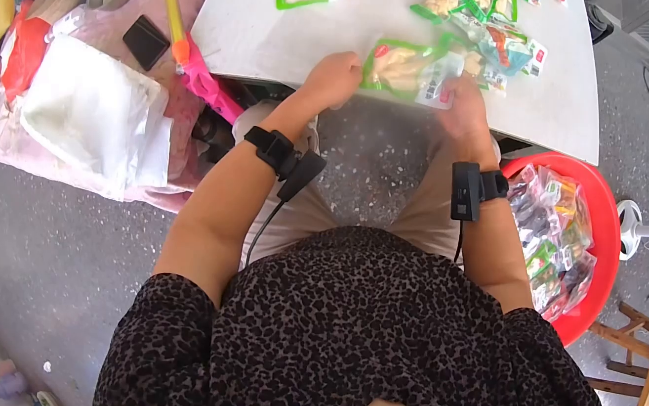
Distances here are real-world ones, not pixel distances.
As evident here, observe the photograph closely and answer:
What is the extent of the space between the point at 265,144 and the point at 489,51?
38.3cm

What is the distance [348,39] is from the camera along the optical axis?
0.425 m

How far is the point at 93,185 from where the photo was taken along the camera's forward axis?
1.472 ft

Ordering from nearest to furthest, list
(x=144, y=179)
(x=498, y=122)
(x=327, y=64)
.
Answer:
1. (x=327, y=64)
2. (x=498, y=122)
3. (x=144, y=179)

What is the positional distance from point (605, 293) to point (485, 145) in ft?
2.962

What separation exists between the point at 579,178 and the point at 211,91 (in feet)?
3.556

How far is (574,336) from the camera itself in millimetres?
726

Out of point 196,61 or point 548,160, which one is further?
point 548,160

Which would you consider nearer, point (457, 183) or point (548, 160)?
point (457, 183)

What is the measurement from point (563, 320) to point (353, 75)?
39.49 inches

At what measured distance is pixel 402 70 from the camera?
378 mm

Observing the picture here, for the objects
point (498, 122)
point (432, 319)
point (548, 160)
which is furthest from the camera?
point (548, 160)

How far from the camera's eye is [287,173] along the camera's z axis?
0.359 m

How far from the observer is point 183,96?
560 mm

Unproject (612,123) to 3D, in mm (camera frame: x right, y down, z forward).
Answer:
(1237, -335, 822)

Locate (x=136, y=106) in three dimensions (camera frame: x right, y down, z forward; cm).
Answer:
(-33.0, -16.1, 43.0)

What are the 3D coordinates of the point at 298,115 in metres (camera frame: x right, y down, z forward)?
(-0.031, -0.101, 0.340)

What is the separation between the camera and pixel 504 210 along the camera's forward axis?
13.09 inches

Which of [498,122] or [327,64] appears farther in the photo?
[498,122]

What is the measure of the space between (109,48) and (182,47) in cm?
32.0

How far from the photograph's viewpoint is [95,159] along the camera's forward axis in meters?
0.453

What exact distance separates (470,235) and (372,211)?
54.2 centimetres

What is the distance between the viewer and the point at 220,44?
0.451 meters
